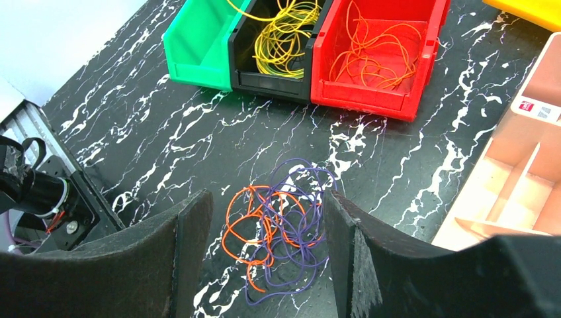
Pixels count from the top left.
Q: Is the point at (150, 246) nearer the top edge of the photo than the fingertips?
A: No.
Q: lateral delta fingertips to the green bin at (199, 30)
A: 12.1 centimeters left, approximately.
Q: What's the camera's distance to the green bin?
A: Maybe 46.8 centimeters.
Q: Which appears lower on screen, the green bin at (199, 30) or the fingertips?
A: In the shot, the fingertips appear lower than the green bin at (199, 30).
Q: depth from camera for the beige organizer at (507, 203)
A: It's about 21.5 centimeters away.
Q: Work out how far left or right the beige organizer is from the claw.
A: Best guess: 18.1 centimeters right.
